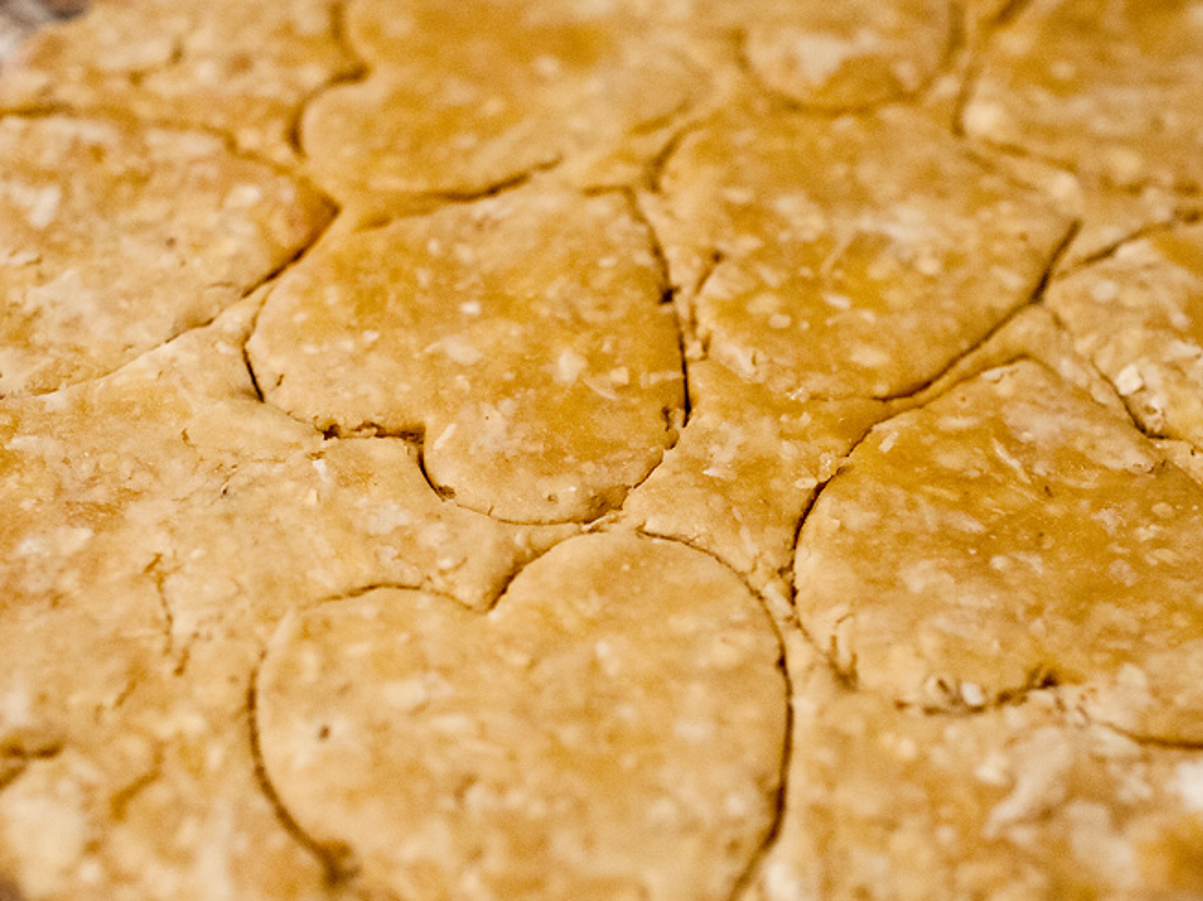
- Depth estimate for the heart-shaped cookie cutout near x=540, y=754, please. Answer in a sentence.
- The depth is 18.1 cm.
